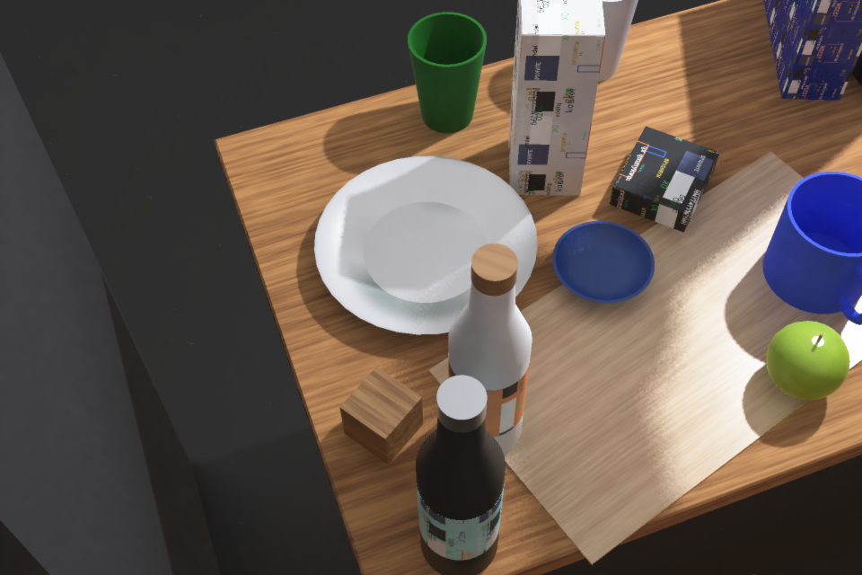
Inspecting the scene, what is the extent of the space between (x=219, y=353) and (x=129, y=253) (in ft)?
0.862

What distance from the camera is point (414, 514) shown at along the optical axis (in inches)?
32.77

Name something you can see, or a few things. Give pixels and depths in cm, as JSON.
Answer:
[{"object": "bottle", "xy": [494, 341], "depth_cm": 72.4}, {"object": "cup", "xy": [447, 83], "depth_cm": 99.1}]

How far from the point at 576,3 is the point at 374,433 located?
0.386 meters

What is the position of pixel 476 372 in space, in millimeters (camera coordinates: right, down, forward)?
(32, 60, 743)

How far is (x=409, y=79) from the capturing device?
2.005 metres

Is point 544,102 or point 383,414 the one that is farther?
point 544,102

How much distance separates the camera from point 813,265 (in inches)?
34.75

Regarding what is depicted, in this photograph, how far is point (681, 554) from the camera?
4.831ft

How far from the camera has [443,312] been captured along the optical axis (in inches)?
36.49

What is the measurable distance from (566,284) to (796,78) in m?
0.344

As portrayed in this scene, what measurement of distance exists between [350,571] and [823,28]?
36.43 inches

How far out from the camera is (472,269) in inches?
26.80

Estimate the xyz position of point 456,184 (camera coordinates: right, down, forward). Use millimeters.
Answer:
(24, -98, 1007)

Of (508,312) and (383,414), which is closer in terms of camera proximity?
(508,312)

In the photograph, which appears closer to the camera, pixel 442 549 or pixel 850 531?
pixel 442 549

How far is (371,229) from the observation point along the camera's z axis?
988mm

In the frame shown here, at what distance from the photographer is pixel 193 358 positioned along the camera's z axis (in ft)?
5.462
